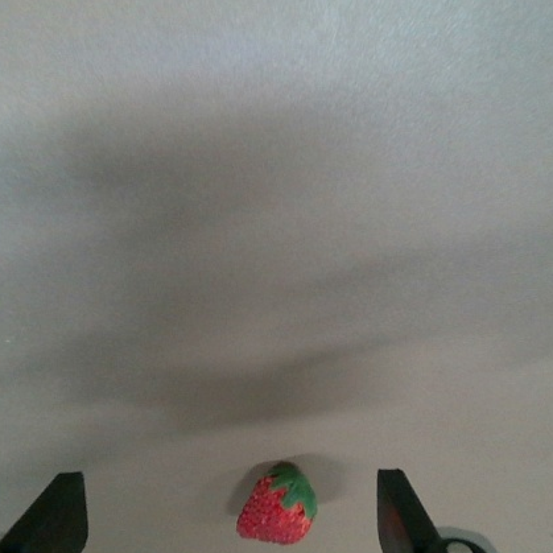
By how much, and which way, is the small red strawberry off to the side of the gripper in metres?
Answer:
0.017 meters right.
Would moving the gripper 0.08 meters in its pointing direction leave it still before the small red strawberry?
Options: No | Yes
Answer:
No
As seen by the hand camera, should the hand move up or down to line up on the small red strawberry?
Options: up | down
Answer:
down
